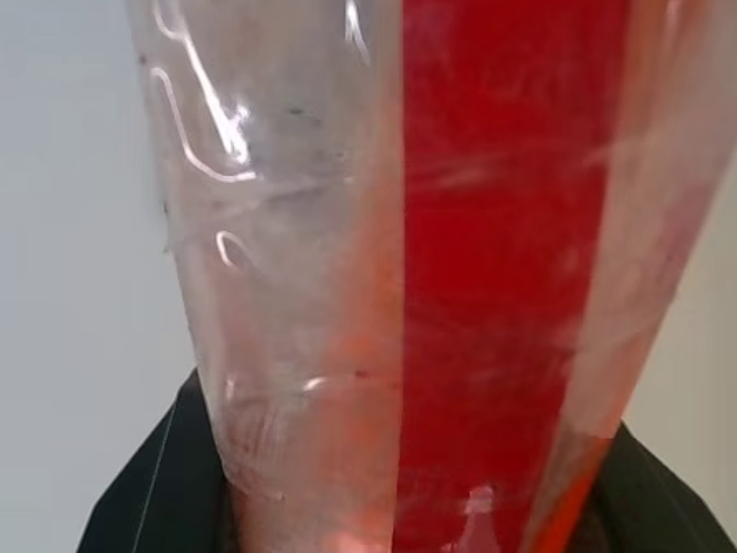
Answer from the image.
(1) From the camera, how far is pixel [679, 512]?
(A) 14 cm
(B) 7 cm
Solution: B
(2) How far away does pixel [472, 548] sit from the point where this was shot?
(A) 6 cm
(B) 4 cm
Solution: A
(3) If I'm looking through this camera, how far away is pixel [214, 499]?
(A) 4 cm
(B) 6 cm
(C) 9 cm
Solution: B
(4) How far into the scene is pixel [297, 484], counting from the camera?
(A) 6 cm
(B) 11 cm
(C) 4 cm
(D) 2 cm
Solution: A
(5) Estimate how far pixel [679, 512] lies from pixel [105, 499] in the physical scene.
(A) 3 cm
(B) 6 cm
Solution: B
